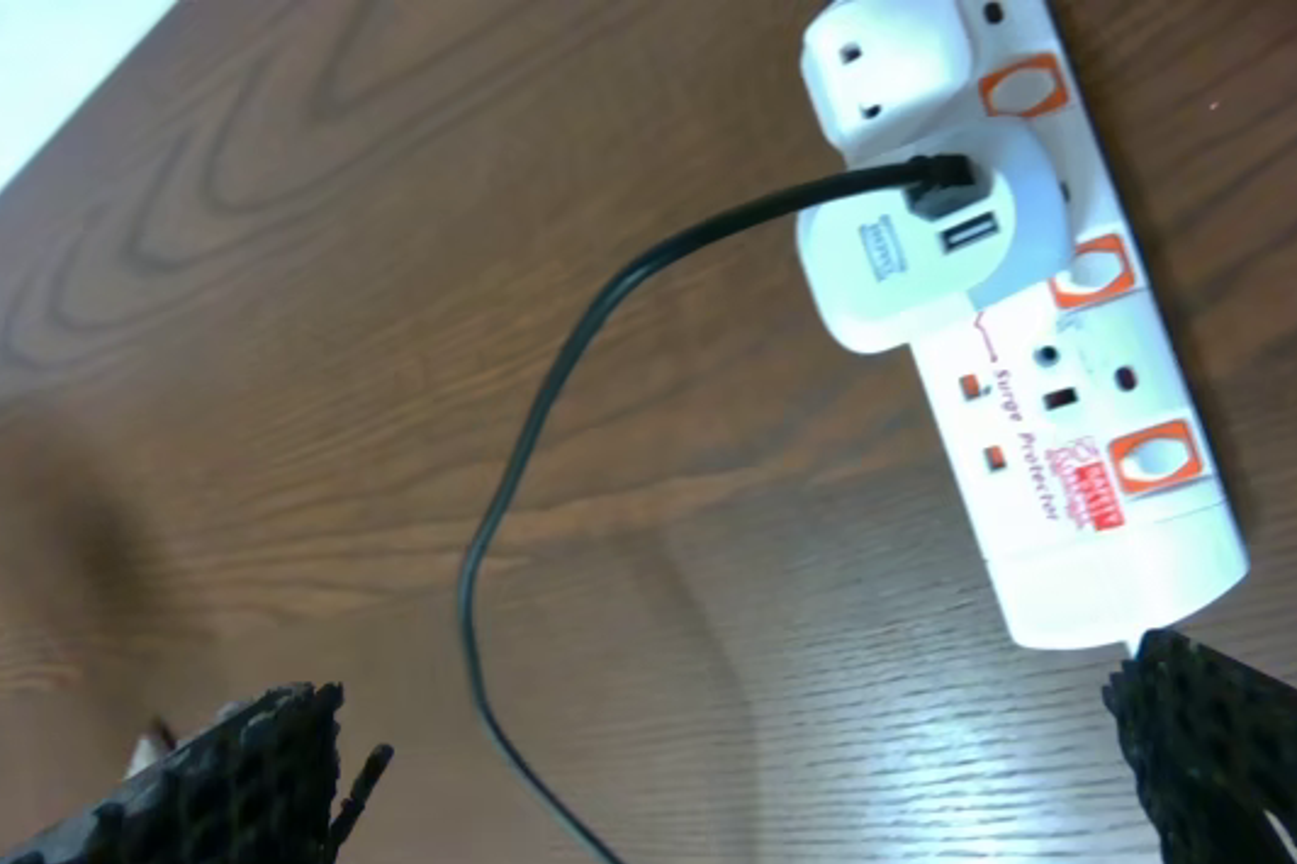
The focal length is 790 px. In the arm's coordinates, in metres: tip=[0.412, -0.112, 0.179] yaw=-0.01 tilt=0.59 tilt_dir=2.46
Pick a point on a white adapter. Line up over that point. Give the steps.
White adapter: pixel (989, 276)
Where the gripper would land: (967, 501)
Error right in the picture ≈ 0.014 m
Error up in the picture ≈ 0.067 m
Picture right, in the arm's axes = (cos(yaw), sin(yaw)) = (cos(-0.01), sin(-0.01)) = (1.000, -0.010)
Picture up, in the arm's axes = (-sin(yaw), cos(yaw)) = (0.010, 1.000)
Move = error right * picture right + error up * picture up = 0.014 * (1.000, -0.010) + 0.067 * (0.010, 1.000) = (0.015, 0.067) m
Goal = tip + move = (0.412, -0.112) + (0.015, 0.067) = (0.427, -0.045) m
Distance to move = sqrt(0.015^2 + 0.067^2) = 0.069 m
Lined up already (within 0.02 m)? 0.069 >= 0.02, so no
